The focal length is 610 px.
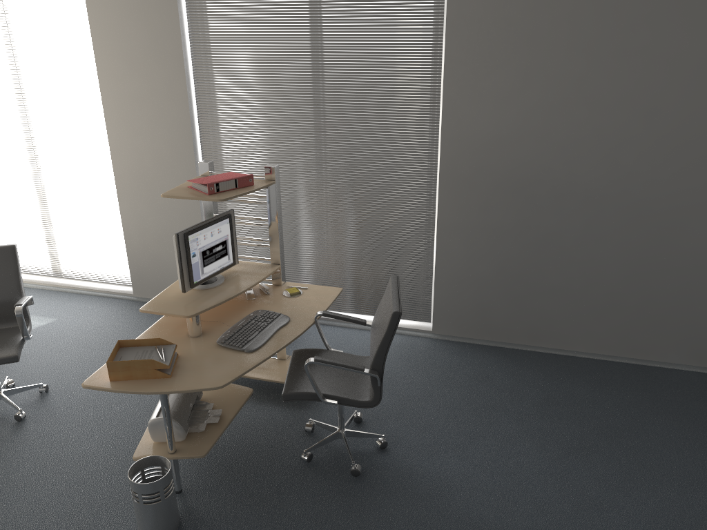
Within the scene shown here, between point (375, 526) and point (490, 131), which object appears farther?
point (490, 131)

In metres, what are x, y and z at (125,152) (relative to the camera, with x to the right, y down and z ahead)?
(-1.92, -0.95, 5.16)

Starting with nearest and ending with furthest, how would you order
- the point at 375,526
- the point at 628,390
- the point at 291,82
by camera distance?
the point at 375,526, the point at 628,390, the point at 291,82

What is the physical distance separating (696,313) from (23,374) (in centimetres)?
493

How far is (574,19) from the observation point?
3.89 m

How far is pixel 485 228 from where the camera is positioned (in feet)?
14.9

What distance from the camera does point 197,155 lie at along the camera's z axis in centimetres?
504

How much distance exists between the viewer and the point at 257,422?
3.99 metres

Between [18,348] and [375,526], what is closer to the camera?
[375,526]

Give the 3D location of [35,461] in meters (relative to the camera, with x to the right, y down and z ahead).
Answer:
(-1.91, 1.18, 3.67)

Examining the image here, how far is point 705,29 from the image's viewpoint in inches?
146

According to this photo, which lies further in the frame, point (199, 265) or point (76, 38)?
point (76, 38)

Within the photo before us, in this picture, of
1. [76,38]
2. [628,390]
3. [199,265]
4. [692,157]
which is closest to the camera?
[199,265]

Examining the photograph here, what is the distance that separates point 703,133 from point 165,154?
13.0ft

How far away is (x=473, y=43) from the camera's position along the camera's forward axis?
13.5 ft

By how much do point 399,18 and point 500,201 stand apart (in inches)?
58.0

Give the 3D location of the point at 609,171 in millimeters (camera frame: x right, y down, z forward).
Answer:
(1747, -637, 4170)

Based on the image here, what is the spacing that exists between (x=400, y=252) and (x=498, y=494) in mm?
2083

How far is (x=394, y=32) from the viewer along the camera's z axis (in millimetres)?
4274

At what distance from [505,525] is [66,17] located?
4868mm

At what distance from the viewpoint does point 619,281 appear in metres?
4.43

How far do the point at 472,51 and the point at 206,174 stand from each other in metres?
1.96

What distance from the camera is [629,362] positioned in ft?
15.1
